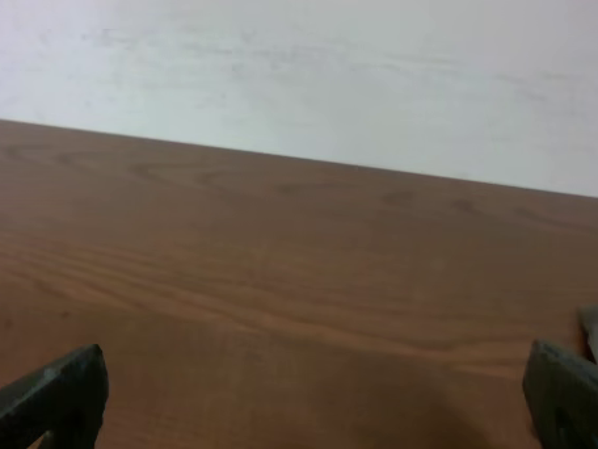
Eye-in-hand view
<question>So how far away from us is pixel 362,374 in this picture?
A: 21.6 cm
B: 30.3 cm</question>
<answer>B</answer>
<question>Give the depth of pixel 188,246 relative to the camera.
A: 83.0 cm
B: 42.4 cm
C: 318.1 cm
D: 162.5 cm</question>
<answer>B</answer>
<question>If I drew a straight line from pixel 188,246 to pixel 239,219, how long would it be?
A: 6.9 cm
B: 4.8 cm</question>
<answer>A</answer>
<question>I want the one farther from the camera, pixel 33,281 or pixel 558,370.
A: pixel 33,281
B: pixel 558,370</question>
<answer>A</answer>
